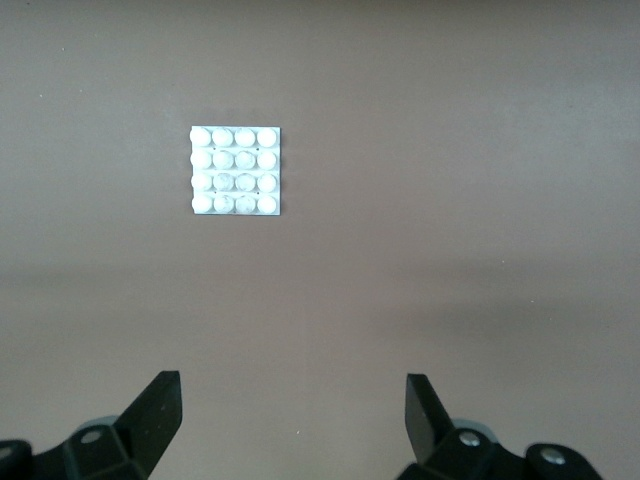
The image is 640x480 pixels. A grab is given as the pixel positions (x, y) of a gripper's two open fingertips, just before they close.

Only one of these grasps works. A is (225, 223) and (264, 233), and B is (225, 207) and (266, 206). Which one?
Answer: B

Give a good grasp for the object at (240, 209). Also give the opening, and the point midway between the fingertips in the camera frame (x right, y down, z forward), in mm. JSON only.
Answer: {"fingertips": [[227, 201], [265, 206]], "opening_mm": 57, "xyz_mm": [-114, -55, 576]}

